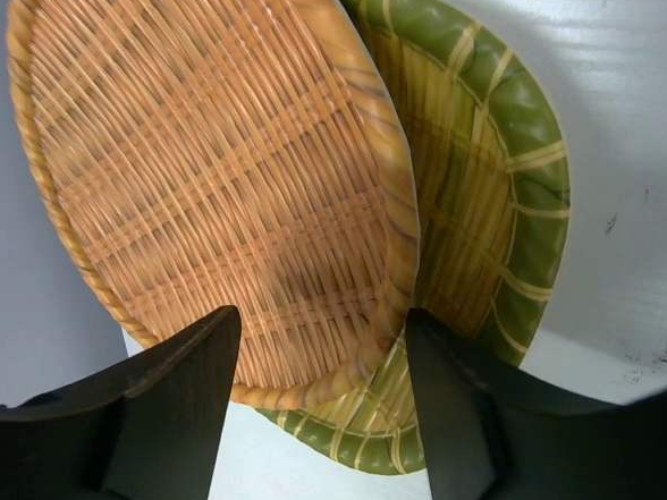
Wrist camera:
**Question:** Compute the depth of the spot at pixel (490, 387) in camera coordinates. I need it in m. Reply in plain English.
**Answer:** Along the camera's viewing axis, the spot at pixel (490, 387) is 0.078 metres out.

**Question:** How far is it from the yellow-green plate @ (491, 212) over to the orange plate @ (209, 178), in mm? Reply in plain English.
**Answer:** Measured point to point, the yellow-green plate @ (491, 212) and the orange plate @ (209, 178) are 98 millimetres apart.

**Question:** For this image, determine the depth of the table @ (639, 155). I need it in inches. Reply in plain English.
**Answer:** The table @ (639, 155) is at a depth of 4.6 inches.

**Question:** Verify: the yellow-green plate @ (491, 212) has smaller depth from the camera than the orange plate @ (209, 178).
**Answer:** Yep.

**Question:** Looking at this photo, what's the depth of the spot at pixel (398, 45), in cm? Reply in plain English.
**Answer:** From the viewpoint of this photo, the spot at pixel (398, 45) is 10.8 centimetres away.

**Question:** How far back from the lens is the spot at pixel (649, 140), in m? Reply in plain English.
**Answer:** The distance from the camera to the spot at pixel (649, 140) is 0.114 metres.

